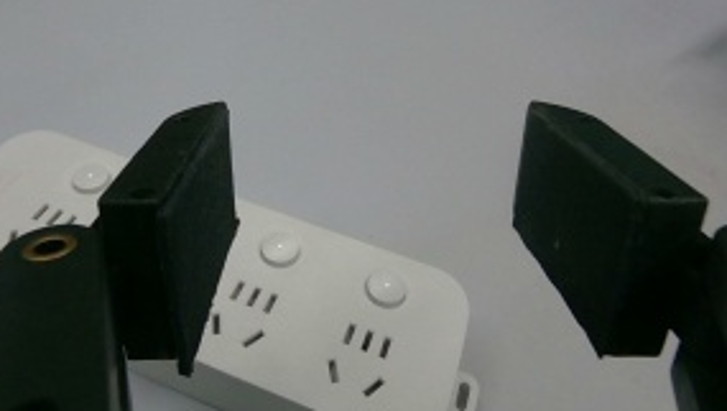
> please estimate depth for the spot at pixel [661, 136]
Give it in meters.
~0.339m
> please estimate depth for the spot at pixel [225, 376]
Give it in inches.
~7.0in
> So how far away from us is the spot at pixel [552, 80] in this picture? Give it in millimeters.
~367mm
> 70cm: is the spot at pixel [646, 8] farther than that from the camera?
no
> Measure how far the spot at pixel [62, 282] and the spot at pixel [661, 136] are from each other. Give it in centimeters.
~35.2cm
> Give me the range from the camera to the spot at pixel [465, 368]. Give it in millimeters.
~220mm
